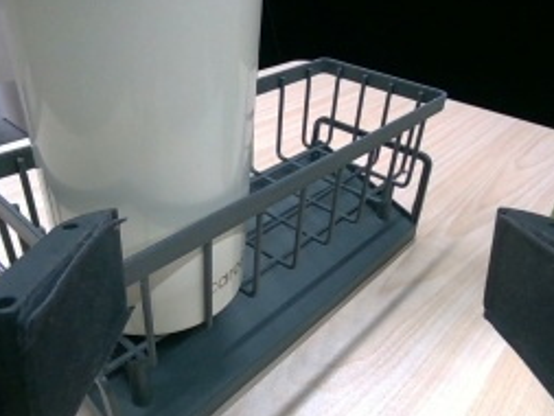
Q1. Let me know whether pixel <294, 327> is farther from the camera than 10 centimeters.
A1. Yes

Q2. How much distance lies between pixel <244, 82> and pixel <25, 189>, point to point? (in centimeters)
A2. About 11.1 centimeters

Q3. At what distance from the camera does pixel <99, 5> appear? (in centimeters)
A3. About 11.5 centimeters

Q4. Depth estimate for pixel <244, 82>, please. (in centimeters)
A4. About 15.0 centimeters

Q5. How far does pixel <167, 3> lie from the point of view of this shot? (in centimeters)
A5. About 12.0 centimeters

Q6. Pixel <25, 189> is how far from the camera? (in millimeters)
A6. About 197 millimeters

